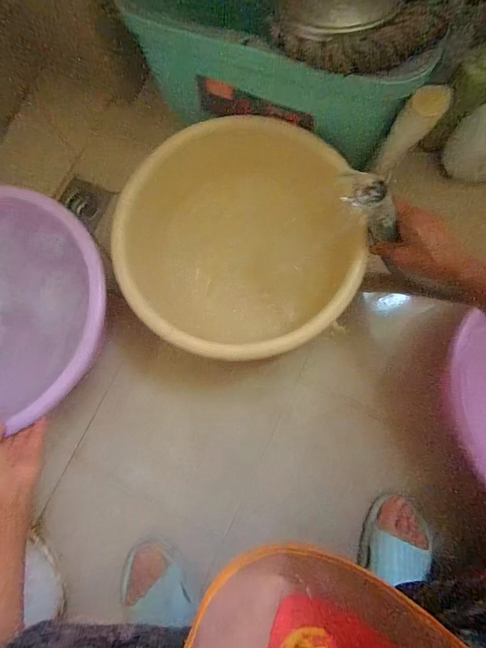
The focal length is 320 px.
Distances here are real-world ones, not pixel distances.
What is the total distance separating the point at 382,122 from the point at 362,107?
3.7cm

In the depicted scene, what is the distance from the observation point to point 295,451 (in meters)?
0.56

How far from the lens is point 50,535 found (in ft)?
1.76

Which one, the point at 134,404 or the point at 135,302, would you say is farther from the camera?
the point at 134,404

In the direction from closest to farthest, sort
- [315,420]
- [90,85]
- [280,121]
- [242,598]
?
1. [242,598]
2. [280,121]
3. [315,420]
4. [90,85]

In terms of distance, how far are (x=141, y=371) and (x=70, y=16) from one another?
0.65 metres

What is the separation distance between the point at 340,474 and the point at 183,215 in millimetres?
539

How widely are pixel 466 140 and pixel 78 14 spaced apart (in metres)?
0.73

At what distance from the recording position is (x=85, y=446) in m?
0.57

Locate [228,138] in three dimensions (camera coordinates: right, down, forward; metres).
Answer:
(-0.024, -0.314, 0.538)

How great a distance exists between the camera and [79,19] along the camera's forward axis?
57.8 cm

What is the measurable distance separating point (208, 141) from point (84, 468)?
61.2 cm

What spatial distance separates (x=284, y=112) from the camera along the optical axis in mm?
514

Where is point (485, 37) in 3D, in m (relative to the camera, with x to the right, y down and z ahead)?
(0.356, -0.421, 0.466)

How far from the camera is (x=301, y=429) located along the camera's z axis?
0.57 m

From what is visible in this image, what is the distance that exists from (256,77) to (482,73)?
35.0 cm

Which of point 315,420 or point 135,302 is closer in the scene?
point 135,302

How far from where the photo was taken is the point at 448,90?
0.41 m

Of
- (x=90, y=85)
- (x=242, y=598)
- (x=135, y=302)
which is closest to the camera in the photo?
(x=242, y=598)

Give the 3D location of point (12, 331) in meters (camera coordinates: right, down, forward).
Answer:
(-0.367, 0.012, 0.505)

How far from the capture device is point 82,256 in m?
0.49

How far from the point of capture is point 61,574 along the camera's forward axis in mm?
519

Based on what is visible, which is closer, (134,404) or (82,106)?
(134,404)
